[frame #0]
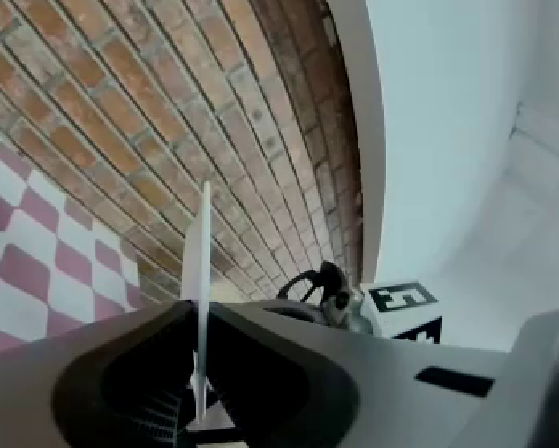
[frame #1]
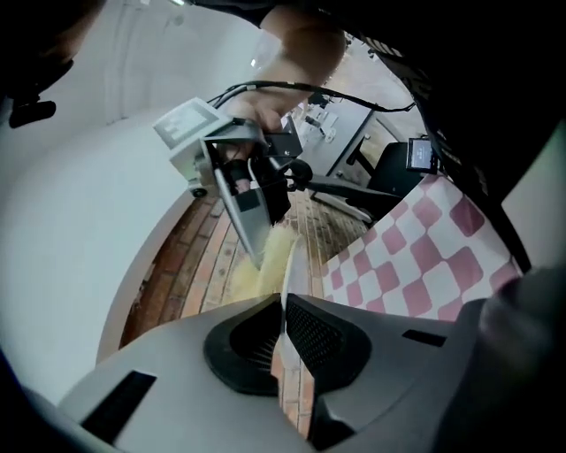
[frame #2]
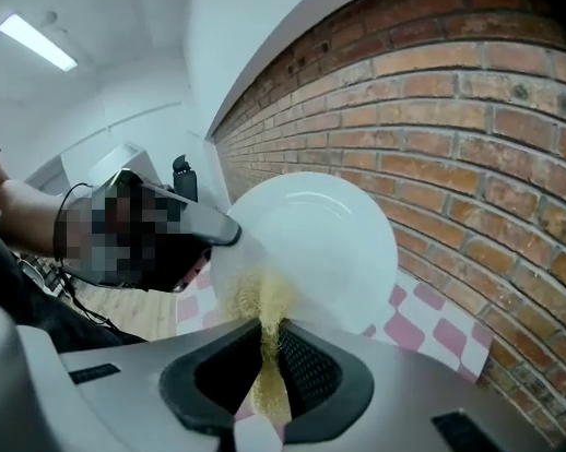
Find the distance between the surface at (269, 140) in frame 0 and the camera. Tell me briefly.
57.1 cm or so.
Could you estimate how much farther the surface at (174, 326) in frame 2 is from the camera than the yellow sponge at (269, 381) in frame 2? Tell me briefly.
About 85.7 cm further away.
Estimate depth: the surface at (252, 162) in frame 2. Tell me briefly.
Close to 119.5 cm.
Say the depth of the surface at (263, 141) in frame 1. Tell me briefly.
The surface at (263, 141) in frame 1 sits about 11.1 cm away.
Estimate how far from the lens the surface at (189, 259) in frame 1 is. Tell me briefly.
Somewhere near 42.5 cm.
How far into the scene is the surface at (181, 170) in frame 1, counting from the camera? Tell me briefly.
Somewhere near 10.7 cm.
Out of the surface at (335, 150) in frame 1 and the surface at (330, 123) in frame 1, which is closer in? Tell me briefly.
The surface at (335, 150) in frame 1 sits closer.
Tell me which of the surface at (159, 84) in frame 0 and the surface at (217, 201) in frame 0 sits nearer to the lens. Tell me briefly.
Closer: the surface at (159, 84) in frame 0
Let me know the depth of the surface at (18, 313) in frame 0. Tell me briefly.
That's 18.1 cm.
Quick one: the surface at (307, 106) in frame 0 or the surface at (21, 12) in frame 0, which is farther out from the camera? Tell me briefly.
The surface at (307, 106) in frame 0 is further.
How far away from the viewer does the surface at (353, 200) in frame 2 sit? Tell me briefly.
13.7 cm from the camera.
